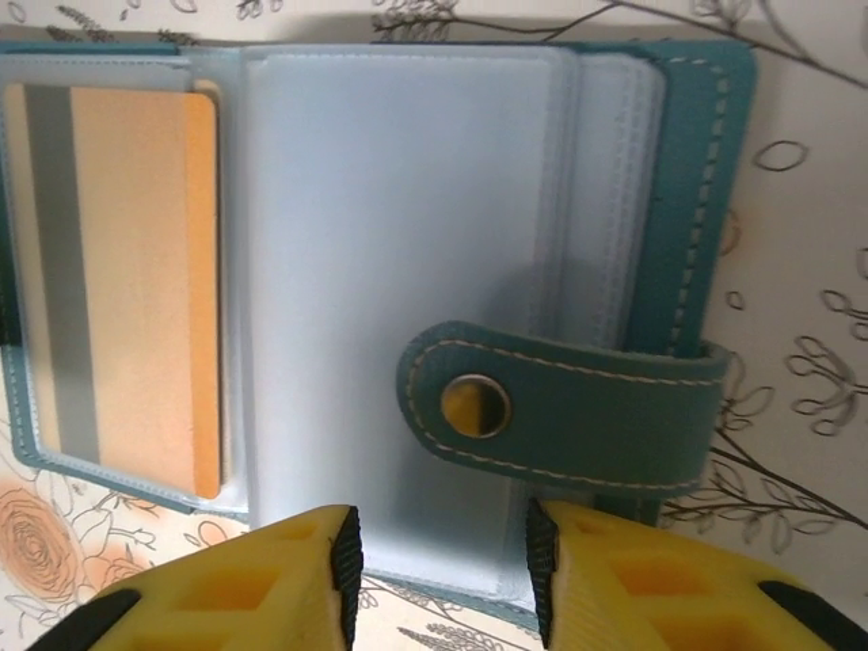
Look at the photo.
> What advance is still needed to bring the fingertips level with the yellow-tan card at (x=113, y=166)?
3.9cm
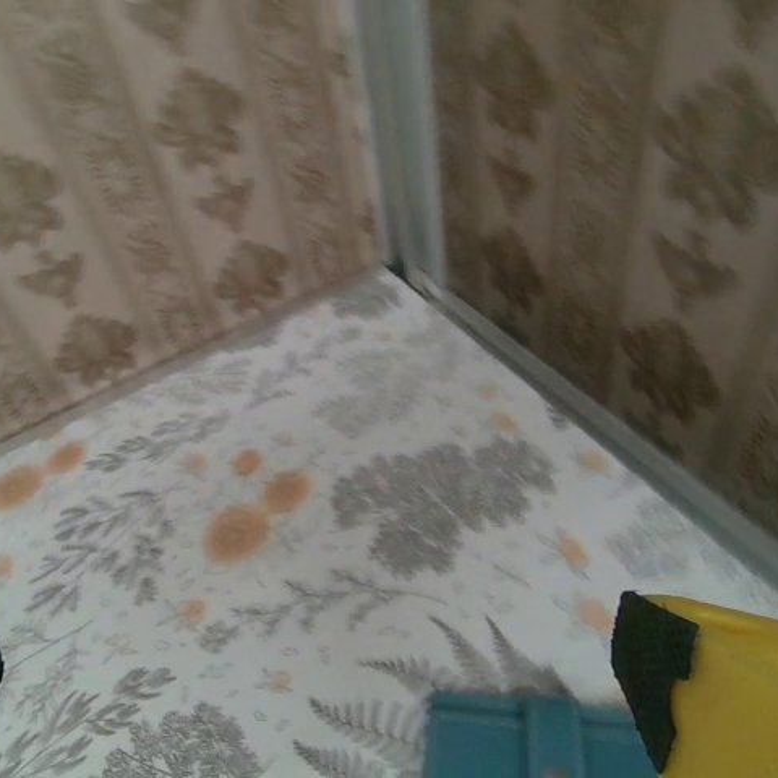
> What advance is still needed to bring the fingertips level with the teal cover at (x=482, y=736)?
11.1cm
